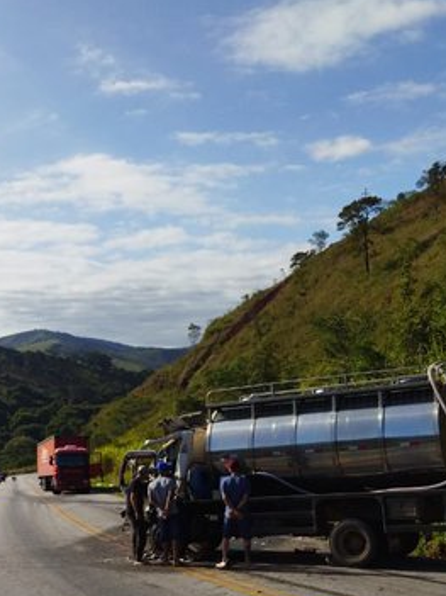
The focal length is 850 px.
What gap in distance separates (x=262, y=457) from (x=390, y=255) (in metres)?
58.0

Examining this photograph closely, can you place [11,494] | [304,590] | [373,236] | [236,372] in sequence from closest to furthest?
1. [304,590]
2. [11,494]
3. [236,372]
4. [373,236]

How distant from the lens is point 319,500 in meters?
13.1

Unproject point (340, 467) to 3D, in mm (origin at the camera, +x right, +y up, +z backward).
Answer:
(1851, -2684, -13347)

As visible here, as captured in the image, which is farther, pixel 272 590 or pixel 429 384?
pixel 429 384

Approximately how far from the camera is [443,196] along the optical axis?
83192mm

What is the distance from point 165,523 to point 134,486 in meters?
1.02

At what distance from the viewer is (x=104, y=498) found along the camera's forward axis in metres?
38.1

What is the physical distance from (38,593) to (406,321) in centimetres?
2081

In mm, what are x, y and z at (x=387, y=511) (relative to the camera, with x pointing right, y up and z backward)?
(2458, -3192, -12573)

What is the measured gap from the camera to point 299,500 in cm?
1331

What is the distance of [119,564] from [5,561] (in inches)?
101

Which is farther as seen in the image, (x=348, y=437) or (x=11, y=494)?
(x=11, y=494)

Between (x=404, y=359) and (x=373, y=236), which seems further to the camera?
(x=373, y=236)

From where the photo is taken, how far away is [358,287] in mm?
69982

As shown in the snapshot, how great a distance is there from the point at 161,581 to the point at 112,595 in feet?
4.16

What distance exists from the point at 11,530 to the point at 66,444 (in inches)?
996

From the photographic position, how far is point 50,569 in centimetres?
1349

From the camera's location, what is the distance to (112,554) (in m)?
15.4

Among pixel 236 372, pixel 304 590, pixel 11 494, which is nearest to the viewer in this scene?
pixel 304 590

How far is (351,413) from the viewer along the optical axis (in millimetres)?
13419

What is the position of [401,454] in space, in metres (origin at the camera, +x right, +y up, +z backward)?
(2.69, -2.37, -12.85)

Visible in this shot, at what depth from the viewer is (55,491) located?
151 ft
